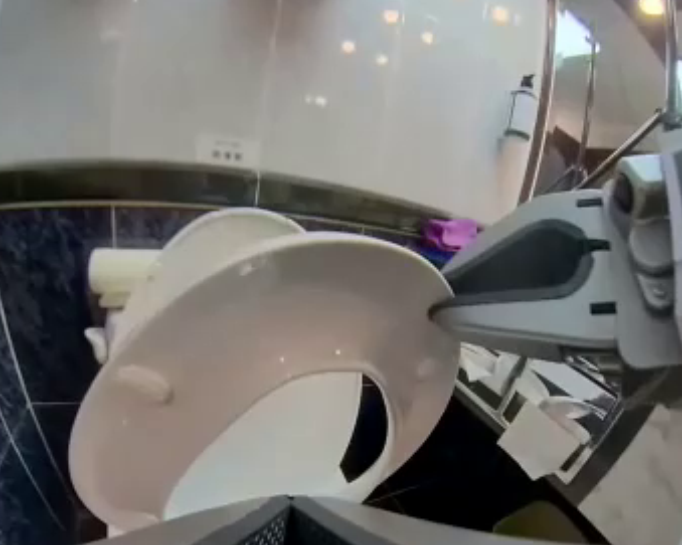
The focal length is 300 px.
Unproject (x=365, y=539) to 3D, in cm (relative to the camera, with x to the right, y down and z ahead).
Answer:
(1.0, 7.2, 6.4)

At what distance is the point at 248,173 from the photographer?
1.658 feet

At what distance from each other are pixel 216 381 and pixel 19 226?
52.2 cm

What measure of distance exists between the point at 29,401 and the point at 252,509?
0.704m

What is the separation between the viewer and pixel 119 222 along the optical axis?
1.400ft

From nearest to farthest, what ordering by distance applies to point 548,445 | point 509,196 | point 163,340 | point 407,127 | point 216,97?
point 163,340 < point 548,445 < point 216,97 < point 407,127 < point 509,196

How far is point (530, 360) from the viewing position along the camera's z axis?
434mm

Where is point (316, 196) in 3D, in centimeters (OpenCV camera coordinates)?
(-4.2, -14.2, 57.3)

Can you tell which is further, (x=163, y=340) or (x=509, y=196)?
(x=509, y=196)

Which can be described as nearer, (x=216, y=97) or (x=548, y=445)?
(x=548, y=445)

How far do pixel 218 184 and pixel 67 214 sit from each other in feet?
0.839

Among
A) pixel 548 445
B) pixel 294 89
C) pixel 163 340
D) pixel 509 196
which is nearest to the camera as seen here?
pixel 163 340

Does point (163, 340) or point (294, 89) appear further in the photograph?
point (294, 89)

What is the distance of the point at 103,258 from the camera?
0.375 m

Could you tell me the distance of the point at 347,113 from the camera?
55.7 centimetres

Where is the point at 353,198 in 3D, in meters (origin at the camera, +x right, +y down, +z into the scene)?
(0.025, -0.145, 0.607)

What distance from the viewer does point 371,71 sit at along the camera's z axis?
0.554m

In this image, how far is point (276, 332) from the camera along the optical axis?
0.143 m

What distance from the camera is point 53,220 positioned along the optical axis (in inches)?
14.57

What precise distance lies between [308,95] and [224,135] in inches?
6.41

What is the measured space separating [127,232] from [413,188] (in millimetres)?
560

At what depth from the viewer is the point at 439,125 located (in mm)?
654

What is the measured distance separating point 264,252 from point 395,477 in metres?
1.140
